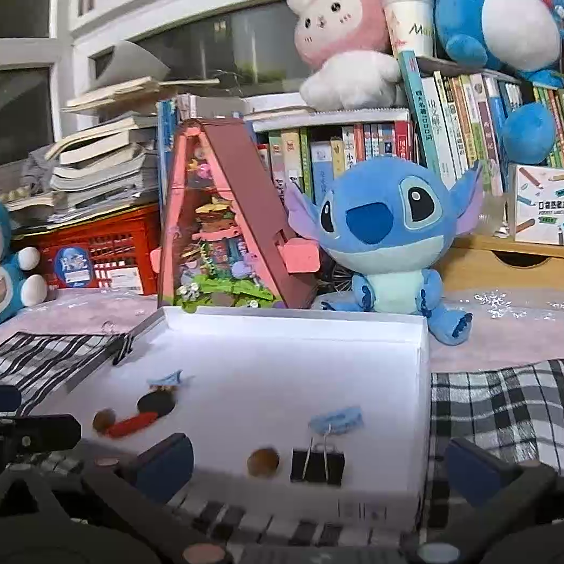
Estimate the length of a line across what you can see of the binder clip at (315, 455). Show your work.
Physical size ≈ 3.4 cm
Endpoints: (293, 453), (344, 458)
Size in the image = sqrt((344 - 293)^2 + (458 - 453)^2) = 51 px
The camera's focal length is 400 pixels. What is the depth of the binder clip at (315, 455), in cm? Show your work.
Distance = focal length * physical size / size in the image = 400 * 3.4 / 51 = 26.7 cm
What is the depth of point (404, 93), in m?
0.462
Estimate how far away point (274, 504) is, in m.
0.217
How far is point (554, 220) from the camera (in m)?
0.421
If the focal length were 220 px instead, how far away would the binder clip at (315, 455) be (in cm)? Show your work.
Distance = focal length * physical size / size in the image = 220 * 3.4 / 51 = 14.7 cm
